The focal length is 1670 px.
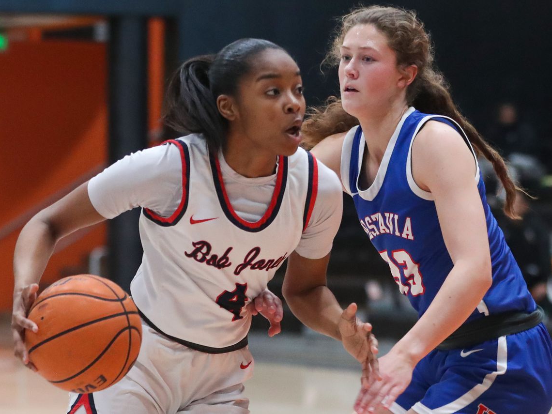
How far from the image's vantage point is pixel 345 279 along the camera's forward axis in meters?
16.5

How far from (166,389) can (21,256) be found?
0.55m

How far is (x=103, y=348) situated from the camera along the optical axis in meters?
4.07

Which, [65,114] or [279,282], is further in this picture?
[65,114]

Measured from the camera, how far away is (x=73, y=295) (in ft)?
13.5

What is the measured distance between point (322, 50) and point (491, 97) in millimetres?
4297

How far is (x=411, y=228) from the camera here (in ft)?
15.8

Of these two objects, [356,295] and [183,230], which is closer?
[183,230]

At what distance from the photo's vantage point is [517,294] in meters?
4.87

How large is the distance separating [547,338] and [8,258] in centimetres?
1697

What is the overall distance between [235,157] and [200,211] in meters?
0.21

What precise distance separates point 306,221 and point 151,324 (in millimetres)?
531

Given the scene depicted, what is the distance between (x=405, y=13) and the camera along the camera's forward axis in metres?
5.20

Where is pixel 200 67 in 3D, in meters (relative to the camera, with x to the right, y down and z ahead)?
(-0.21, -0.40, 4.76)

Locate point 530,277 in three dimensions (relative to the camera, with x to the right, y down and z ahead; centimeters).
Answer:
(197, 55, 1294)

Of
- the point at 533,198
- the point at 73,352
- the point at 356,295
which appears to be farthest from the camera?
the point at 356,295

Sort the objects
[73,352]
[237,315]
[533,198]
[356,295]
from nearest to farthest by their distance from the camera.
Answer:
[73,352]
[237,315]
[533,198]
[356,295]

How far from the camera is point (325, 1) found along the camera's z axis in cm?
1822

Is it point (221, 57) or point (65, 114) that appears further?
point (65, 114)

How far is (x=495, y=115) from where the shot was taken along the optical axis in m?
21.2

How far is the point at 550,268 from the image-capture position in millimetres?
13459

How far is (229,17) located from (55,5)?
2.39 meters

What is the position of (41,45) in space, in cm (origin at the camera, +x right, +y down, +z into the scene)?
(-306, -211, 2186)
